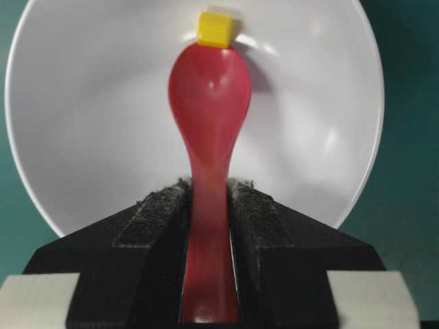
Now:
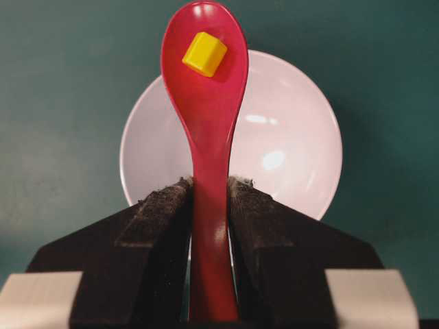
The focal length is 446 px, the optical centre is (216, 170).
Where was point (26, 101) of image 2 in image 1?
out of view
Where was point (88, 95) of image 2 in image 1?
out of view
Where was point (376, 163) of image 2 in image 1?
[425, 102]
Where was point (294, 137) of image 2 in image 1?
[299, 62]
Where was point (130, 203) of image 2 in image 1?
[31, 191]
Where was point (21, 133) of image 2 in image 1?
out of view
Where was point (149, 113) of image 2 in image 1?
[52, 28]
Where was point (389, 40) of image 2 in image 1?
out of view
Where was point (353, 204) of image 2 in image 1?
[382, 164]
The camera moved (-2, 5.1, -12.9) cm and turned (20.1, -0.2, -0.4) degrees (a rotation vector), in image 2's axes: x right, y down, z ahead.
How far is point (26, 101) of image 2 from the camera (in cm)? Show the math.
In image 1: out of view, so can't triangulate
Depth by eye ≈ 41.2 cm
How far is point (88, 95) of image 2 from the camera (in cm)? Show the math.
In image 1: out of view, so can't triangulate
Depth by eye ≈ 40.3 cm
